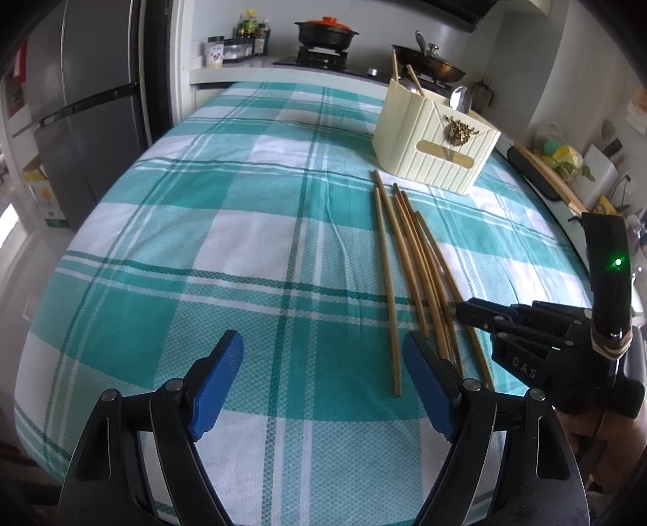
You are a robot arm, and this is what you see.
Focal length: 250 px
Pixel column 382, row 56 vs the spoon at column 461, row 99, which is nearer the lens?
The spoon at column 461, row 99

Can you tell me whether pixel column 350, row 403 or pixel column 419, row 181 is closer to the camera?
Pixel column 350, row 403

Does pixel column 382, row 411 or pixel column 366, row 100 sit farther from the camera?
Pixel column 366, row 100

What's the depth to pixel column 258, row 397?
13.5cm

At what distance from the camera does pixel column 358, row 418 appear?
13.5cm

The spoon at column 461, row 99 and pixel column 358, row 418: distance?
46.7cm

